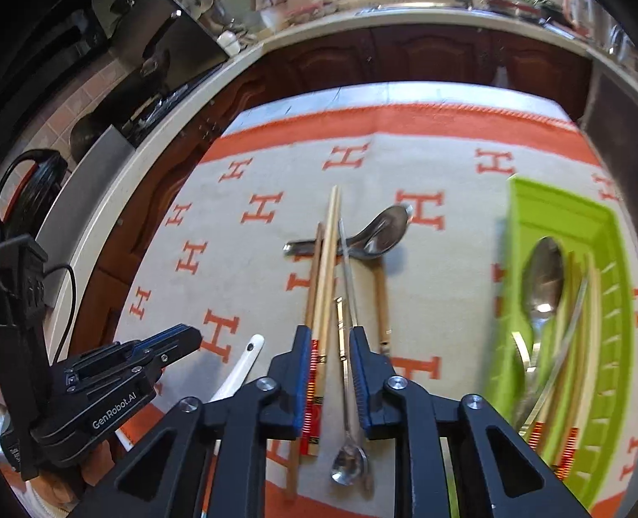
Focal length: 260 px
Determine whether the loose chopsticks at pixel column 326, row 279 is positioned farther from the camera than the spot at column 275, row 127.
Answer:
No.
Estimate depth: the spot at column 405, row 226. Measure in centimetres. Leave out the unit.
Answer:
17.3
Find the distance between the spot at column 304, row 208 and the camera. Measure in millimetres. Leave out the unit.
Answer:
264
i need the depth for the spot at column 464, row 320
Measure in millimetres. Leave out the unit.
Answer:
159
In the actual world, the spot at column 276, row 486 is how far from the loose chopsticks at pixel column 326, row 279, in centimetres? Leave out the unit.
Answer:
17.9
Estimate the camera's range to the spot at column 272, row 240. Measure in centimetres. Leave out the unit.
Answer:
25.8
